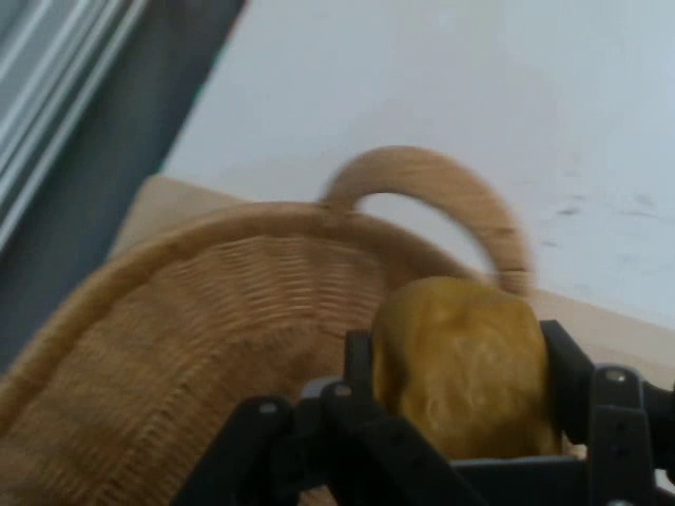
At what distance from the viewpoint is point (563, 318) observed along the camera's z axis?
0.368 meters

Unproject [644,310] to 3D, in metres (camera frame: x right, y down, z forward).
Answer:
(0.176, 0.033, 0.369)

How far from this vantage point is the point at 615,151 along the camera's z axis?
0.402m

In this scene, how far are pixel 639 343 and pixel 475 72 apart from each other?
201 millimetres

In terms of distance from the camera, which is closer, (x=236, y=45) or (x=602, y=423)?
(x=602, y=423)

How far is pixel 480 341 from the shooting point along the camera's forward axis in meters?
0.157

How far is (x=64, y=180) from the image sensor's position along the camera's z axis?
0.440m

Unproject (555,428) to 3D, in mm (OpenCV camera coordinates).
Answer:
(53, 43, 156)

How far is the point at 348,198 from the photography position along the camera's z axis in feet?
1.025

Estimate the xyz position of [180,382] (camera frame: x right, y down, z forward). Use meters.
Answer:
(-0.087, 0.072, 0.354)

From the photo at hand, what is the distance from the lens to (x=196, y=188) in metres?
0.411

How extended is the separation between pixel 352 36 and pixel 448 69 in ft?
0.234

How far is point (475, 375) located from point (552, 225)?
258 mm

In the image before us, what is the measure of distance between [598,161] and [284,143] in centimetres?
20.0

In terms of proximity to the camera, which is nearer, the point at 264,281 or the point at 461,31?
the point at 264,281

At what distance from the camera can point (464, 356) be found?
0.155 metres

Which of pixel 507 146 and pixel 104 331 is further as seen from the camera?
pixel 507 146

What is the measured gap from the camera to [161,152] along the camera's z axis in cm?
45.5

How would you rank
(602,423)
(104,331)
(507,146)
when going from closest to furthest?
(602,423) < (104,331) < (507,146)

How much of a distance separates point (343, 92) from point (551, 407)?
315 mm

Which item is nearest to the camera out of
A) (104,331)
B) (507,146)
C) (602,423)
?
(602,423)

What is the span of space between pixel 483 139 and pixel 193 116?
19.4cm

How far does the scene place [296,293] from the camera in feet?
1.187
